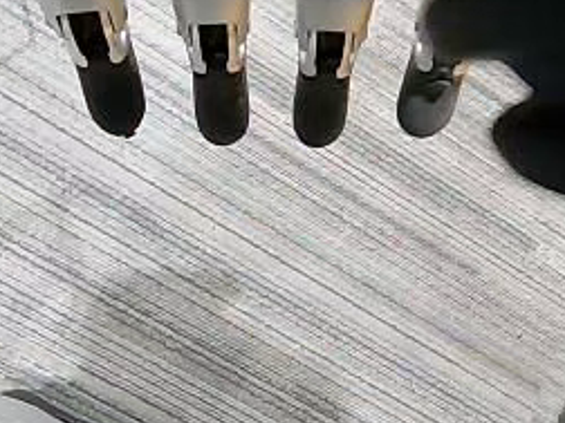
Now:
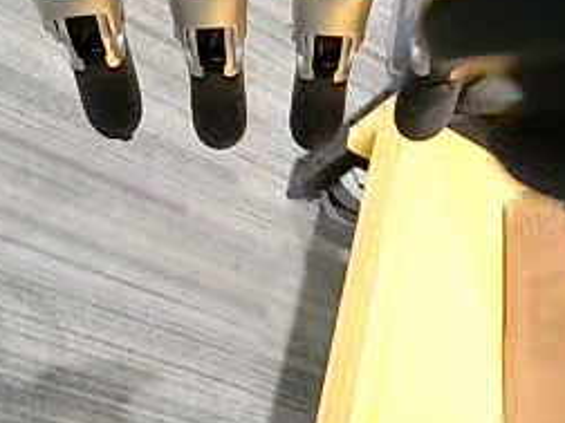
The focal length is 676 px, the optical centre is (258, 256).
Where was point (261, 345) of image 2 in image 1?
[528, 422]
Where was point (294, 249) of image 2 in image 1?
out of view
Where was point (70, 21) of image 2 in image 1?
on the gripper
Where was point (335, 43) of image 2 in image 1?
on the gripper
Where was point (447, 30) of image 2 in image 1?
on the gripper
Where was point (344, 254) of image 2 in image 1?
out of view
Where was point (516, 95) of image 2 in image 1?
on the gripper
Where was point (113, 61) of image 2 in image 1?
on the gripper
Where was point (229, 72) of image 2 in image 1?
on the gripper
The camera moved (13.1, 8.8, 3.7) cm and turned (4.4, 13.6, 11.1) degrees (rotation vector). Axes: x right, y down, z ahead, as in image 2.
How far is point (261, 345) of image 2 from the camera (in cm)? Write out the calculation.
In image 1: (528, 422)
Lens distortion: small
Without the rotation = (528, 422) rotated by (-4.4, -13.6, -11.1) degrees = (389, 427)
Disparity in x = 389 - 261 = 128 px
Pixels from centre = 389 - 258 = 131 px
Depth = (focal length * move right - pixels from centre * move ahead) / disparity = (676 * 13.1 - 131 * 3.7) / 128 = (8855.6 - 484.7) / 128 = 8370.9 / 128 = 65.4 cm
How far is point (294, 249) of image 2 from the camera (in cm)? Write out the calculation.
In image 1: out of view, so can't triangulate
Estimated depth ≈ 71.2 cm
